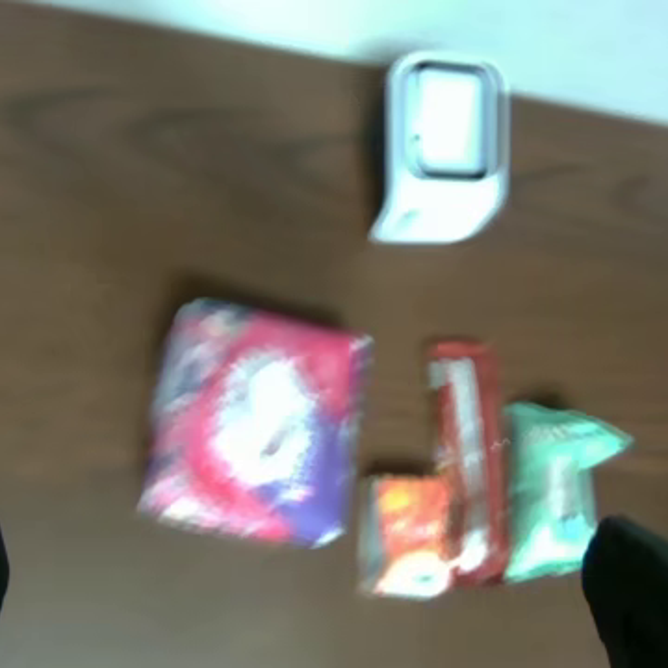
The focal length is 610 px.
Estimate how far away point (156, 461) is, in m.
0.343
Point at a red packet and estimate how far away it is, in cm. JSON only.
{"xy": [464, 383], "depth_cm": 45.1}
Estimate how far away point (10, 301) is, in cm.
40.0
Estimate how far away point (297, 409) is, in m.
0.364
